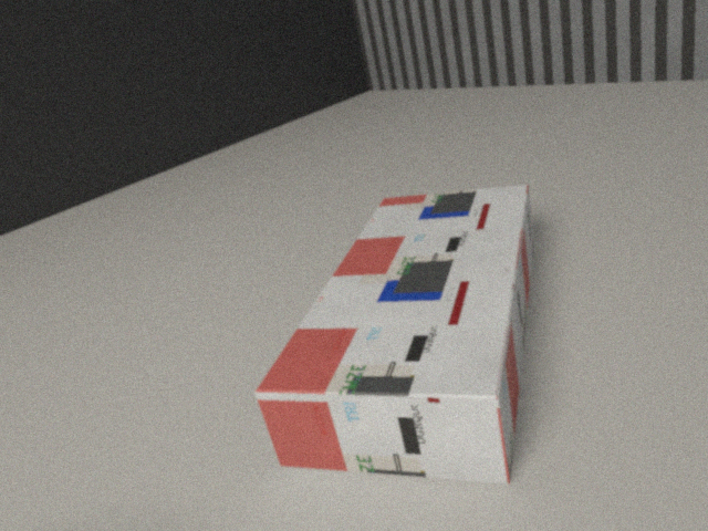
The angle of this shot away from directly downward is 65 degrees.
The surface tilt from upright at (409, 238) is 90 degrees.
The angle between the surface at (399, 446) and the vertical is 0 degrees.
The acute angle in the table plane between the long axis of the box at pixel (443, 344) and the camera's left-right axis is 73 degrees.
